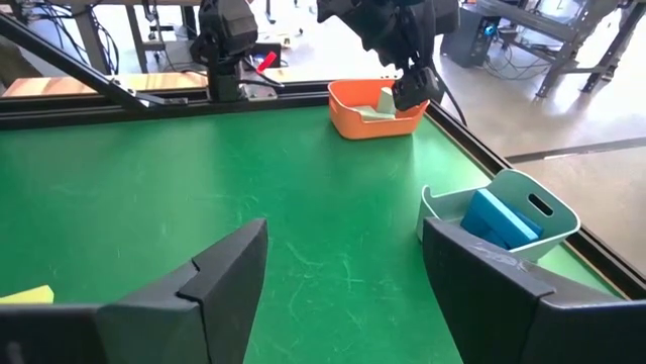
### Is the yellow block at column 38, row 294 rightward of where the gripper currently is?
No

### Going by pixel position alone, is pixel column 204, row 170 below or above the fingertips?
Above

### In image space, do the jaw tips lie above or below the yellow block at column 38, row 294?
Above

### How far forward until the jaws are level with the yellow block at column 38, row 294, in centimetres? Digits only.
12.6

